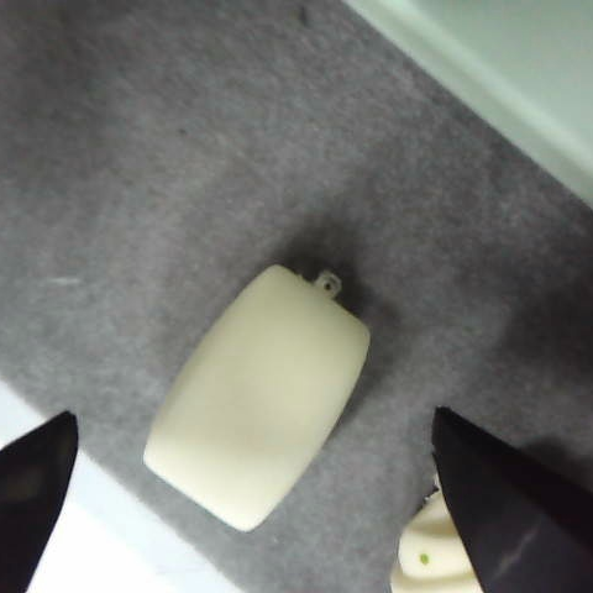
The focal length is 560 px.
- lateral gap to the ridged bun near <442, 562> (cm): 4.5 right
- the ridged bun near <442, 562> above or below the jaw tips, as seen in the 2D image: below
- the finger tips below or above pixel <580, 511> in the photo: above
